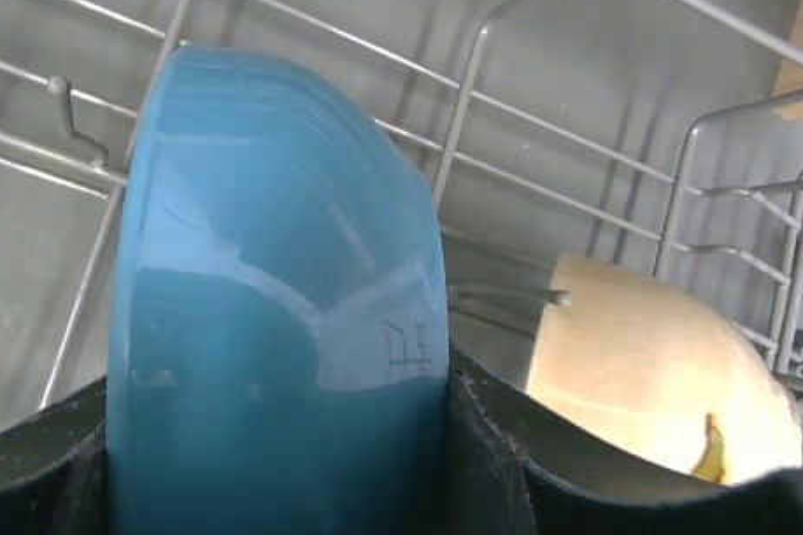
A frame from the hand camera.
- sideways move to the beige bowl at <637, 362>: 0.083 meters to the right
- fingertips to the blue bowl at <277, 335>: 0.065 meters
